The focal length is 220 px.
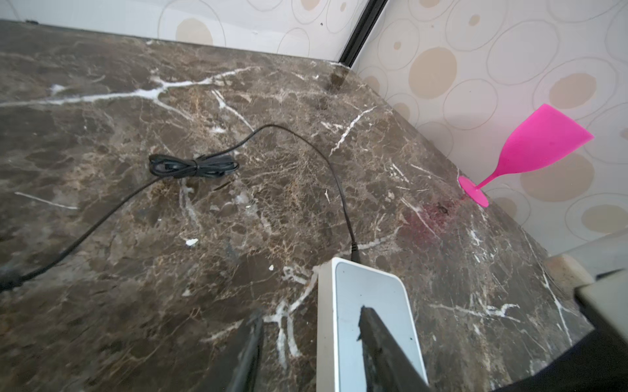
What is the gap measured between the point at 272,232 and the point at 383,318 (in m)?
0.10

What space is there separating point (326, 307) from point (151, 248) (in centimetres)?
11.5

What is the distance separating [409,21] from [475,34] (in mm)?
148

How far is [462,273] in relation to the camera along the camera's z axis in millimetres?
268

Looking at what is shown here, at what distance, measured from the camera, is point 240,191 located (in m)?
0.19

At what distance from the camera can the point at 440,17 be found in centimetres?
49.2

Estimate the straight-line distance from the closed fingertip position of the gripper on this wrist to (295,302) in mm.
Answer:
65

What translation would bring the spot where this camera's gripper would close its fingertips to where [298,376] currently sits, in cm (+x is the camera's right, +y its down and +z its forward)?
(-0.7, 4.9, 3.6)

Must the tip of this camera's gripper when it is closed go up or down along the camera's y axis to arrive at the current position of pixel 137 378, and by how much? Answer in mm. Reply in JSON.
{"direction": "down", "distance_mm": 28}

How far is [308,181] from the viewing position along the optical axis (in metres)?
0.24

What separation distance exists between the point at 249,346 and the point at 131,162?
0.16 meters

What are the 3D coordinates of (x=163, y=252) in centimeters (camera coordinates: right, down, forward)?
(-9.1, 3.3, 13.6)

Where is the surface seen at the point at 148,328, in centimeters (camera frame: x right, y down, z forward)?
(-8.4, 6.4, 11.3)

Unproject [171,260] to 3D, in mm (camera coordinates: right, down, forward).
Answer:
(-86, 37, 135)

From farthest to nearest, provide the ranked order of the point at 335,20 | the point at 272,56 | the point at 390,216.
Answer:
the point at 335,20 → the point at 272,56 → the point at 390,216

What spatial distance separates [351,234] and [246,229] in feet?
0.34

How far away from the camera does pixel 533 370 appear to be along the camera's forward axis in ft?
0.74

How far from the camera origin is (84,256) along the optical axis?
0.12m

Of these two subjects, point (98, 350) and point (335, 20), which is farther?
point (335, 20)

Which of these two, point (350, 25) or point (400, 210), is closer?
point (400, 210)

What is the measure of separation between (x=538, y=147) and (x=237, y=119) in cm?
47.2

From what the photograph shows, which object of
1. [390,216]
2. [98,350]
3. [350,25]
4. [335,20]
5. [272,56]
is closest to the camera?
[98,350]

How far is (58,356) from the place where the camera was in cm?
9.5

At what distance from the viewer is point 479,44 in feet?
1.54

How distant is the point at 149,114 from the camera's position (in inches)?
7.58

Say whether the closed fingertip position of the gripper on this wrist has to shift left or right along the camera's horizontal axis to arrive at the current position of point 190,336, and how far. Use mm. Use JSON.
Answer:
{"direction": "left", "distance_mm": 64}

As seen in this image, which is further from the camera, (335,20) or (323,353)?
(335,20)
